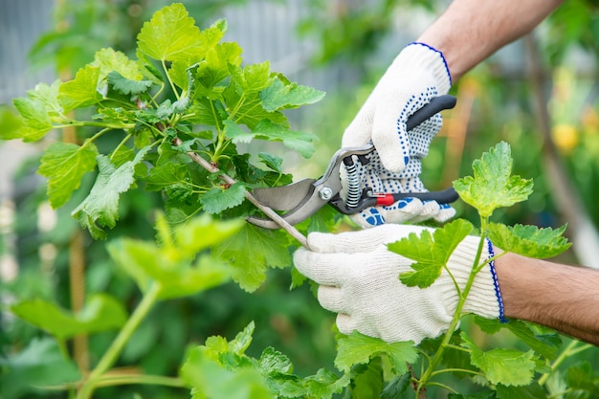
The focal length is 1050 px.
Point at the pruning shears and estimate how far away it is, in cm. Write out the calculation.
Position in the image: (331, 183)
Edges: (249, 221), (454, 104)
Apparent size = √((454 - 249)² + (221 - 104)²) = 236 px
Real size ≈ 21.3 cm
Distance = focal length × real size / apparent size = 1050 × 21.3 / 236 = 94.8 cm
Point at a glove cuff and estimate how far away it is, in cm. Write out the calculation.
Position in the image: (482, 281)
Edges: (463, 240), (491, 318)
Apparent size = √((491 - 463)² + (318 - 240)²) = 83 px
Real size ≈ 7.0 cm
Distance = focal length × real size / apparent size = 1050 × 7.0 / 83 = 88.6 cm
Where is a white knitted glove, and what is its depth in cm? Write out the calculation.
Position in the image: (382, 289)
Edges: (296, 266), (500, 304)
Apparent size = √((500 - 296)² + (304 - 266)²) = 208 px
Real size ≈ 18.2 cm
Distance = focal length × real size / apparent size = 1050 × 18.2 / 208 = 91.9 cm
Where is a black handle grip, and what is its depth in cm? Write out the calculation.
Position in the image: (430, 196)
Edges: (393, 196), (458, 195)
Apparent size = √((458 - 393)² + (196 - 195)²) = 65 px
Real size ≈ 6.4 cm
Distance = focal length × real size / apparent size = 1050 × 6.4 / 65 = 103.4 cm
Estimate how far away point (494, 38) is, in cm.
116.3
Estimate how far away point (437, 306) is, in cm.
90.2
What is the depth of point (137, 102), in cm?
89.2
